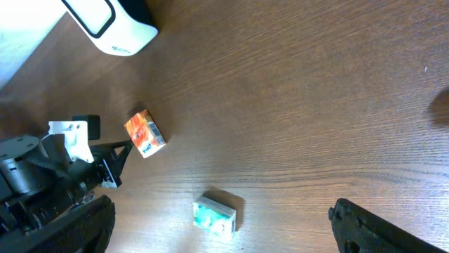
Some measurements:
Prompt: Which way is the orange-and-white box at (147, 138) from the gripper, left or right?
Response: Left.

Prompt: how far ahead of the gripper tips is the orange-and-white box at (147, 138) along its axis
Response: 28.8 cm.

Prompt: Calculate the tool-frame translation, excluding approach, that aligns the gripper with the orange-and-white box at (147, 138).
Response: Left by 13.6 cm, down by 11.7 cm.

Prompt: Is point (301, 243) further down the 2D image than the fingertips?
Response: Yes.

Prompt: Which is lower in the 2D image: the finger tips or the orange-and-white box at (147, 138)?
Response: The finger tips.

